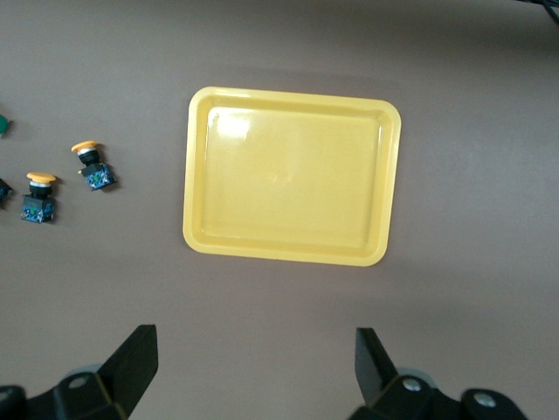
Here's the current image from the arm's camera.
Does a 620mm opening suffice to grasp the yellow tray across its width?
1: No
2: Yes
2
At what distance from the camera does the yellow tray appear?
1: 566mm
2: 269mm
1
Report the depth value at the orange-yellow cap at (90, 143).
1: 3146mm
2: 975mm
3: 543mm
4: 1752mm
3
